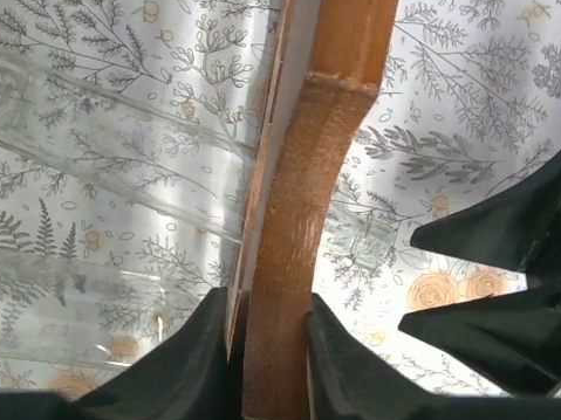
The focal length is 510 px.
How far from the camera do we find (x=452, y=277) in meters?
0.38

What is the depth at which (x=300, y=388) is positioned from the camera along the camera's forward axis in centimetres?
11.2

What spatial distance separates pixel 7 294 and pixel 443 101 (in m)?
0.34

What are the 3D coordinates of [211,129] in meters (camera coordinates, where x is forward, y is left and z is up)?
(0.354, 0.048, 0.056)

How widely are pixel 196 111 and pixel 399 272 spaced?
0.19 m

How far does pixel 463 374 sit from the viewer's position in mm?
388

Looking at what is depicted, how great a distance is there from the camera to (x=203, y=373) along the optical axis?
8.3cm

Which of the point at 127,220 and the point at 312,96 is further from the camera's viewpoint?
the point at 127,220

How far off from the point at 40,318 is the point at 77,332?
0.03 meters

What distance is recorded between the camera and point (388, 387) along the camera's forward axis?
0.248 feet

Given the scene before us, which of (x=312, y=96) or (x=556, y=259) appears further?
(x=556, y=259)

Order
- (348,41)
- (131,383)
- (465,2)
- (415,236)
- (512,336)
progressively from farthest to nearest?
1. (465,2)
2. (415,236)
3. (512,336)
4. (348,41)
5. (131,383)

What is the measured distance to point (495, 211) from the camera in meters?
0.31

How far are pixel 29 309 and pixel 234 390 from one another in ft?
0.98

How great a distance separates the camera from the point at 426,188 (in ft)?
1.22

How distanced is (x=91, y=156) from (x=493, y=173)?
28.9 centimetres

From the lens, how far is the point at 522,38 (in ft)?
1.20

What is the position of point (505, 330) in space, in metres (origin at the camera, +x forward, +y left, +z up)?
(0.248, -0.112, -0.060)

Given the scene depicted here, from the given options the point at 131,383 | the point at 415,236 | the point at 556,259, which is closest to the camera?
the point at 131,383

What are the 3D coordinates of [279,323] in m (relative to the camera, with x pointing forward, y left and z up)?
(0.115, 0.000, -0.026)

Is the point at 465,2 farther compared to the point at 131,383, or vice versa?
the point at 465,2

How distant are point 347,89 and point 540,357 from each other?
0.21 metres

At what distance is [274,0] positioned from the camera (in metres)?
0.35
